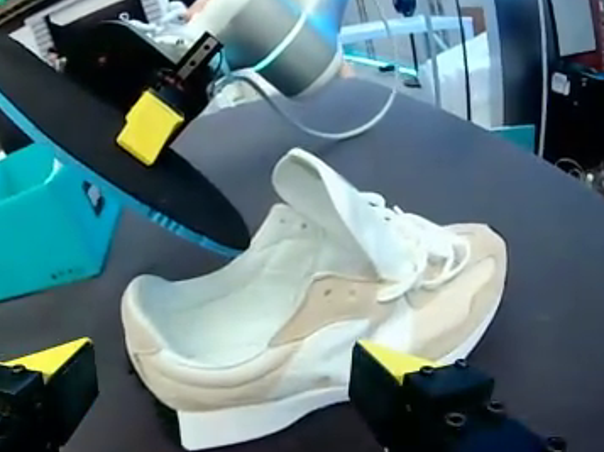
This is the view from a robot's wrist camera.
Query: Of the spot at pixel (19,270) and the spot at pixel (268,134), which is a longer way from the camera?
Result: My answer is the spot at pixel (268,134).
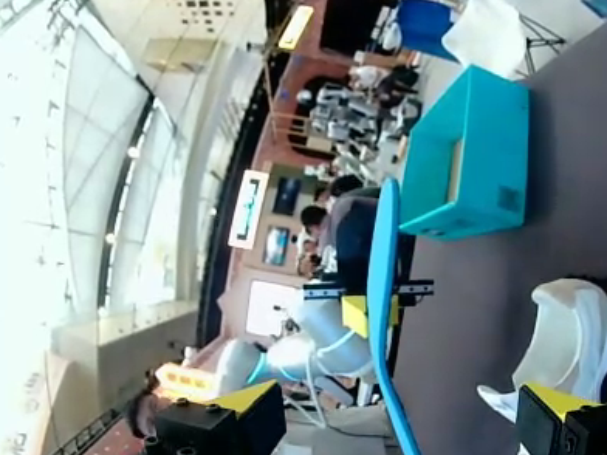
Query: Of the spot at pixel (386,54) and the spot at pixel (147,336), which is a longer way from the camera?
Result: My answer is the spot at pixel (147,336).
